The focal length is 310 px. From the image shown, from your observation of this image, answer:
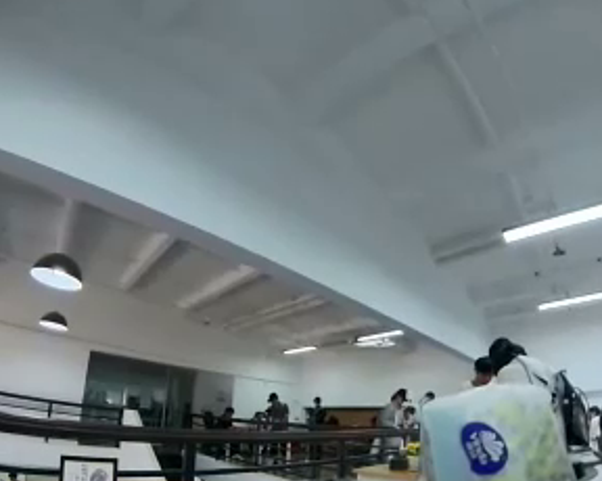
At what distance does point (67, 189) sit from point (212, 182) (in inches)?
30.84

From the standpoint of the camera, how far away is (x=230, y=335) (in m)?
6.353

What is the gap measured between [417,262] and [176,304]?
4.608 metres

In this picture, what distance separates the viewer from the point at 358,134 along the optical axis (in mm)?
2950

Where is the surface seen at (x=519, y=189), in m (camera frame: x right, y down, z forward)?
(2.307, -0.663, 3.049)

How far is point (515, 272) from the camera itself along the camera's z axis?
4.246 m

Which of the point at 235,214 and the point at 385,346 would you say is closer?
the point at 235,214

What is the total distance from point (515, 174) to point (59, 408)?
283.18 inches

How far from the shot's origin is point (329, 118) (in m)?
2.838

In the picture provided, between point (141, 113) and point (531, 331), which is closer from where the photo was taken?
point (141, 113)

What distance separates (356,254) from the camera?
2695 millimetres

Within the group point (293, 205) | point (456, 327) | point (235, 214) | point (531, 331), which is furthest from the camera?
point (531, 331)

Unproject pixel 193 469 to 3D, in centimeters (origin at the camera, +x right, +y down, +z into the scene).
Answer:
(-55.4, 107.7, 122.7)

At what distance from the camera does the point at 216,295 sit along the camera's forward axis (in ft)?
18.049

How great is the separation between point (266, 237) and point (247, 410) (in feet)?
15.644

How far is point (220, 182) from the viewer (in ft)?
6.401

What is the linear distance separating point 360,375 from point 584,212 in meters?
4.582

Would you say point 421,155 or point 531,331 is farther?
point 531,331

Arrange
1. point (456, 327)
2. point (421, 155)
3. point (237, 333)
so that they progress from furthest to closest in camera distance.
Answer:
point (237, 333) > point (456, 327) > point (421, 155)

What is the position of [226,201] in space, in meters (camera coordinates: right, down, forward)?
(-0.441, -0.238, 1.925)

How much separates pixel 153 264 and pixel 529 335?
655.7cm

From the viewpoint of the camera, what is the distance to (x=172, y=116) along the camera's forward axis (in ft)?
6.302

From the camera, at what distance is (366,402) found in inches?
205.19
